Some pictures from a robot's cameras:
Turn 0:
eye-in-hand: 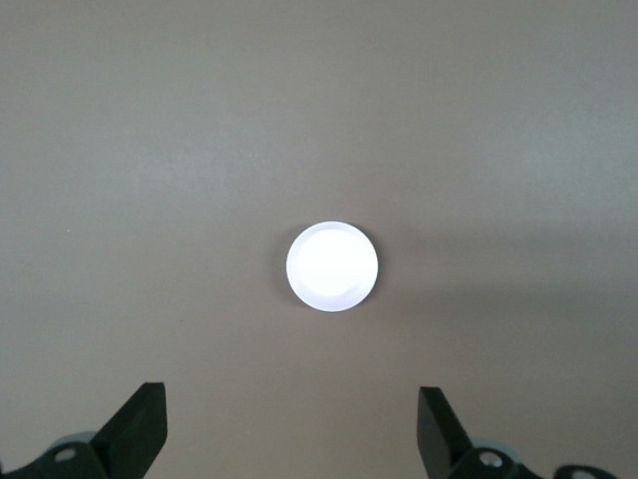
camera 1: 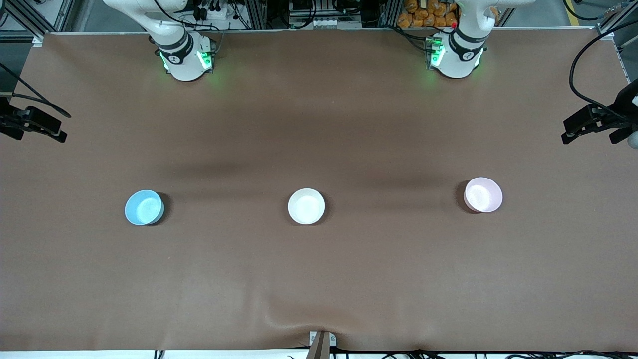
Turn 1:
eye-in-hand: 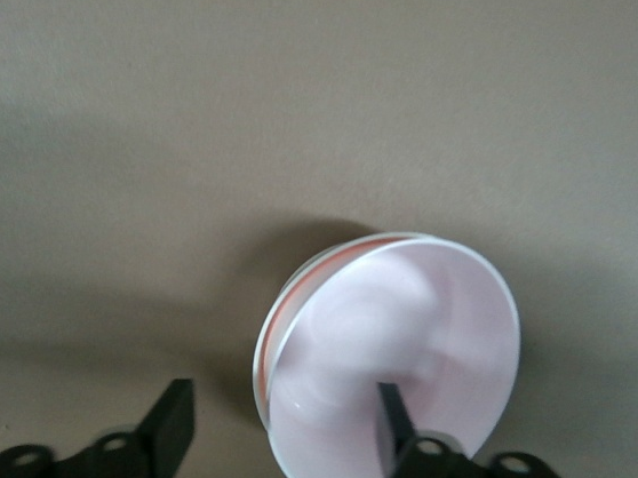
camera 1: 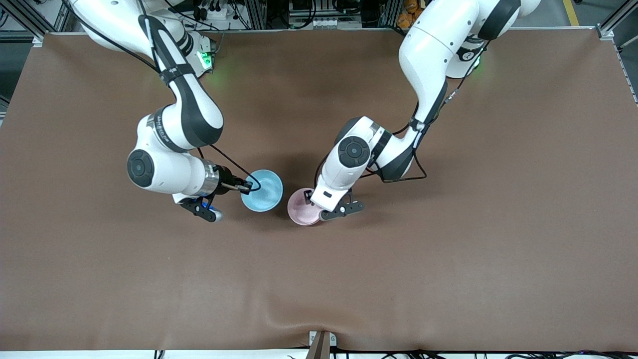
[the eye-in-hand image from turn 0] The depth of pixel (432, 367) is 61.1 centimeters.
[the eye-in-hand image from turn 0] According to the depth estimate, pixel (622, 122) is 57.6 centimeters from the camera.
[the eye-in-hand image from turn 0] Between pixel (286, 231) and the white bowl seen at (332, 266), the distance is 8.0 centimeters.
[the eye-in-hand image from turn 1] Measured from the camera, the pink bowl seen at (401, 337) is 22.8 centimeters away.
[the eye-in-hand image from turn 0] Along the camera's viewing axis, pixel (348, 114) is 58.7 centimeters out.
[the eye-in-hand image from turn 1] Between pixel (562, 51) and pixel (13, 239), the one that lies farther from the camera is pixel (562, 51).
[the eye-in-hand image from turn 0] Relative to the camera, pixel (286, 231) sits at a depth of 60.3 centimeters.
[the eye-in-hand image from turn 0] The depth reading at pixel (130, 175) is 60.2 centimeters.
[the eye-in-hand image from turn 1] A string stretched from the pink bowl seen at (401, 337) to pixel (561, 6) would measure 18.8 centimeters.
